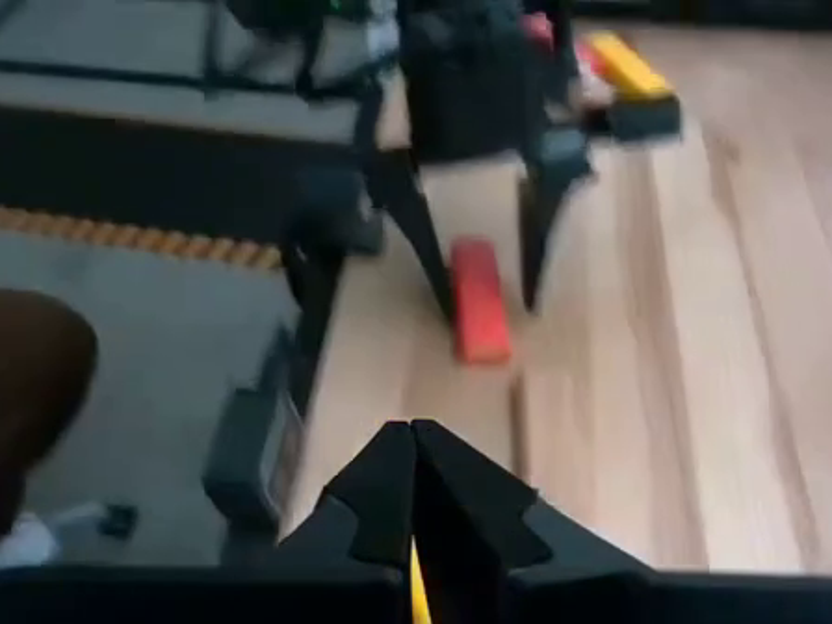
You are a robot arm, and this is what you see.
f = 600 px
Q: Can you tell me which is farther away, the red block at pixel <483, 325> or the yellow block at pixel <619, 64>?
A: the yellow block
